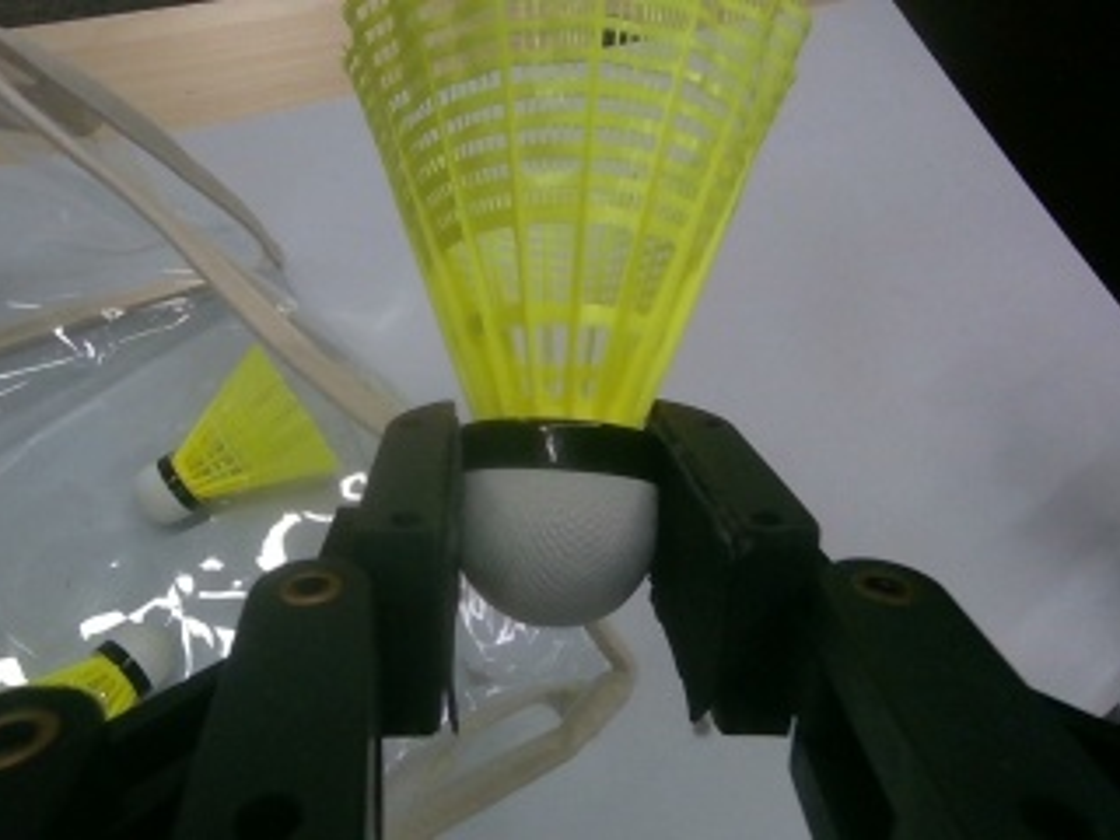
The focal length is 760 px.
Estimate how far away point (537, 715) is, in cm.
34.1
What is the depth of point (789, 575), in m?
0.074
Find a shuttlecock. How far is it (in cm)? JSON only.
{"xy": [253, 446], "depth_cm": 30.6}
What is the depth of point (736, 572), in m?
0.073
